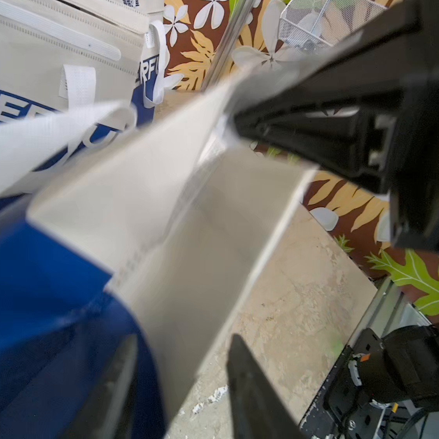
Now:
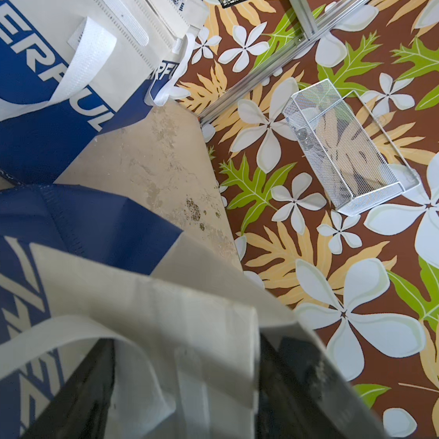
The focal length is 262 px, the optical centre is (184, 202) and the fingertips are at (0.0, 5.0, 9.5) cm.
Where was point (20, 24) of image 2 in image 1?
[18, 104]
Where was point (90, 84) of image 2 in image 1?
[92, 119]
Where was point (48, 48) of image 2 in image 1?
[46, 110]
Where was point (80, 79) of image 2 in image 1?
[82, 119]
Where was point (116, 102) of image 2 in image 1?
[120, 122]
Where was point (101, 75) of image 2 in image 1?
[97, 106]
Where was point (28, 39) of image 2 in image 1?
[30, 112]
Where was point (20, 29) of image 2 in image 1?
[20, 108]
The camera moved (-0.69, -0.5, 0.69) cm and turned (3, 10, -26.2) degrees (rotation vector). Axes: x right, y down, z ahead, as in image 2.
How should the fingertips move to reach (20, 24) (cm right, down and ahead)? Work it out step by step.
Match in image 1: (18, 104)
Lens distortion: small
Without the rotation = (18, 104) rotated by (-3, -10, 26.2) degrees = (20, 29)
Disparity in y = 29 - 24 = 5 px, too small to triangulate
Depth by eye ≈ 22.0 cm
Right of the camera ≈ -13.9 cm
Down from the camera ≈ -14.0 cm
Offset = (right, down, depth) - fingertips = (-13.9, -14.0, 22.0) - (0.0, 5.0, 9.5) = (-13.9, -19.0, 12.5) cm
Between the fingers? no
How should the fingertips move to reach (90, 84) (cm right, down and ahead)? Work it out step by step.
Match in image 1: (92, 119)
Lens distortion: small
Without the rotation = (92, 119) rotated by (-3, -10, 26.2) degrees = (88, 85)
Disparity in x = 88 - 90 = -2 px, too small to triangulate
Depth by eye ≈ 24.0 cm
Right of the camera ≈ -8.6 cm
Down from the camera ≈ -10.1 cm
Offset = (right, down, depth) - fingertips = (-8.6, -10.1, 24.0) - (0.0, 5.0, 9.5) = (-8.6, -15.1, 14.5) cm
Between the fingers? no
